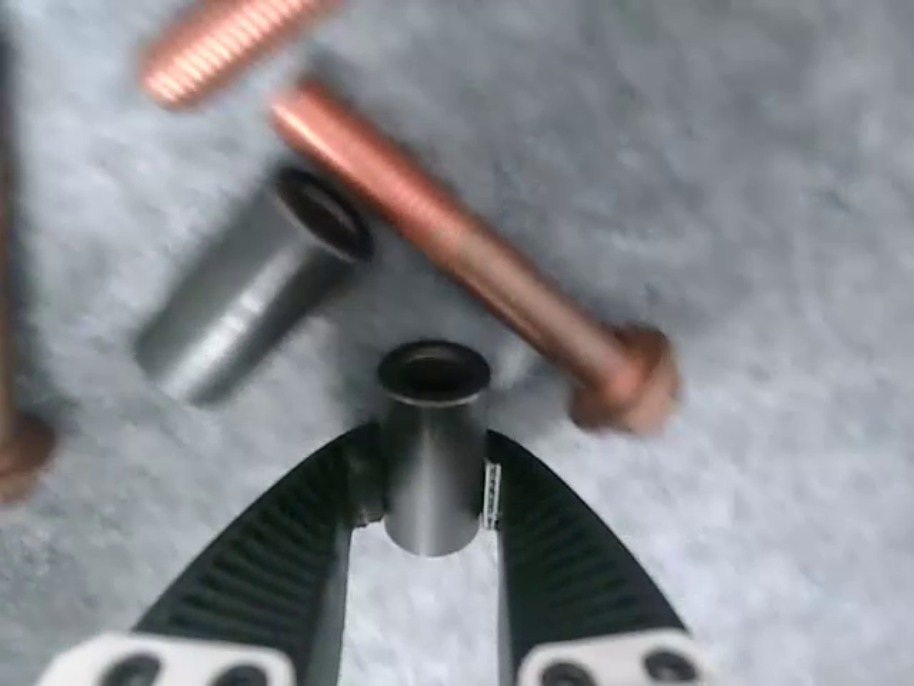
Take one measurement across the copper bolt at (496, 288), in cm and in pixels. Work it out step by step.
True size ≈ 7.1 cm
Edges: (276, 127), (667, 413)
Size in pixels = √((667 − 276)² + (413 − 127)²) = 484 px
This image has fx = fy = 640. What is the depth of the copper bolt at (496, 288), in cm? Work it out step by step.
Distance from the camera = focal length × true size ÷ size in pixels = 640 × 7.1 ÷ 484 = 9.4 cm
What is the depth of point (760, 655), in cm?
17.4
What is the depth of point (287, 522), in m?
0.098
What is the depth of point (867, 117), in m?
0.094
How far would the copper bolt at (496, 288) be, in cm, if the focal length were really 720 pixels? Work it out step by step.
Distance from the camera = focal length × true size ÷ size in pixels = 720 × 7.1 ÷ 484 = 10.6 cm
